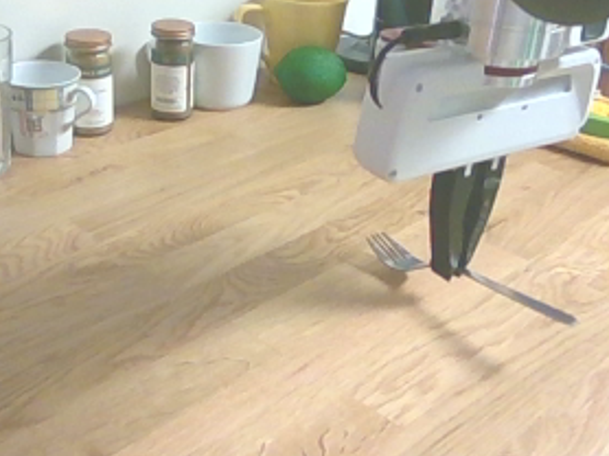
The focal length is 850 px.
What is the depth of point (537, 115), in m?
0.595
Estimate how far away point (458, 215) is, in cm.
60.4
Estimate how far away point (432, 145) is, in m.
0.548
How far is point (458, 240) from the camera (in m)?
0.615
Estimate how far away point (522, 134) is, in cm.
59.4
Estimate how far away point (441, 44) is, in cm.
53.7
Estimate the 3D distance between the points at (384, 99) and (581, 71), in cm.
17.2
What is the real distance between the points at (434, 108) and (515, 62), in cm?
6.1
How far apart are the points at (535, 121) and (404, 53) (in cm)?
13.6
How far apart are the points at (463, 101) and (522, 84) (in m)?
0.055
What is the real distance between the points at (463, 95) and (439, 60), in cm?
3.8
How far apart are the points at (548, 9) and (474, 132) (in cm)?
15.8
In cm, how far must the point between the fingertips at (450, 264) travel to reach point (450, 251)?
2.4
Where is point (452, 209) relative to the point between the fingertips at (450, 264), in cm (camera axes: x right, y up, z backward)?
-0.8, 4.3, 3.8
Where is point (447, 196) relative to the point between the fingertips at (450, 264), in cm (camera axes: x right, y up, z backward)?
-1.2, 5.2, 3.9
